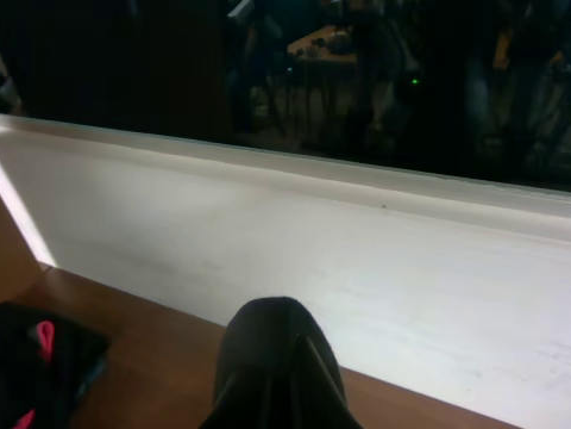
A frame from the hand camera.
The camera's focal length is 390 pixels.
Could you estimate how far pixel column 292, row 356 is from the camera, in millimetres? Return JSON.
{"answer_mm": 78}
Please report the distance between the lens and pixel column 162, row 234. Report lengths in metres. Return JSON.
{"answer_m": 0.703}
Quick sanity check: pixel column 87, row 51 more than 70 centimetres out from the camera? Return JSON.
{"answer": true}
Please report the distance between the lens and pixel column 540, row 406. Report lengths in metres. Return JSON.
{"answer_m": 0.562}
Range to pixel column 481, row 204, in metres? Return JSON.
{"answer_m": 0.426}
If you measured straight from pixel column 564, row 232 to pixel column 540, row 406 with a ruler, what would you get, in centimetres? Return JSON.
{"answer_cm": 31.5}
